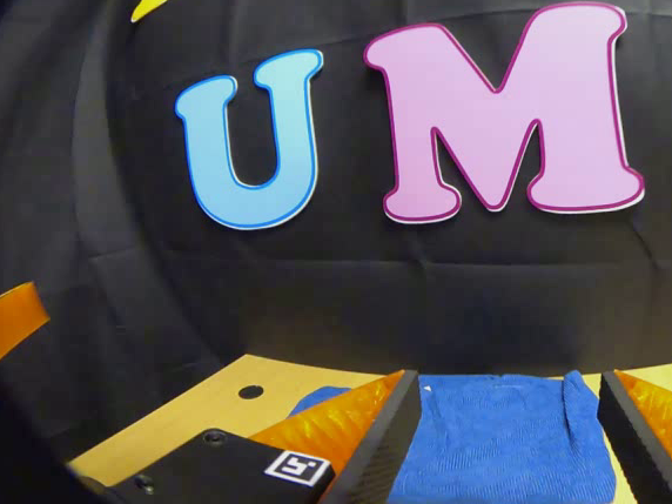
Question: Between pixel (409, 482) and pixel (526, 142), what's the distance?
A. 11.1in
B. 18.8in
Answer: B.

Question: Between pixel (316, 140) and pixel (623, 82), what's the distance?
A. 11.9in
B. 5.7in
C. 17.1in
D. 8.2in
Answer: C.

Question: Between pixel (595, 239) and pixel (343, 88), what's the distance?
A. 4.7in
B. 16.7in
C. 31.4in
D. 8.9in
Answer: B.

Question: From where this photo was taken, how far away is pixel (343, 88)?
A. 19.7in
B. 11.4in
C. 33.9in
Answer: A.

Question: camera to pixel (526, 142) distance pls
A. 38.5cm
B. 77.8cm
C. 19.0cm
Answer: A.

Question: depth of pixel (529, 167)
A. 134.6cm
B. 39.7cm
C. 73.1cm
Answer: B.

